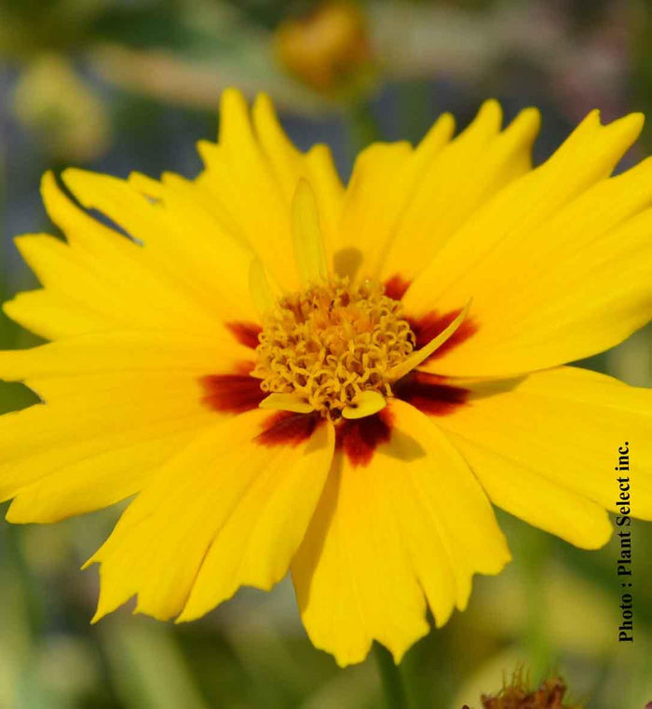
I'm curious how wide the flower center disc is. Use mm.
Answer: 12
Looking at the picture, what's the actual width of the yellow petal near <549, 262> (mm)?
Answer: 14
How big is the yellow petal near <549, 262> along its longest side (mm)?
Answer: 24
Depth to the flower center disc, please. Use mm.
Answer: 131
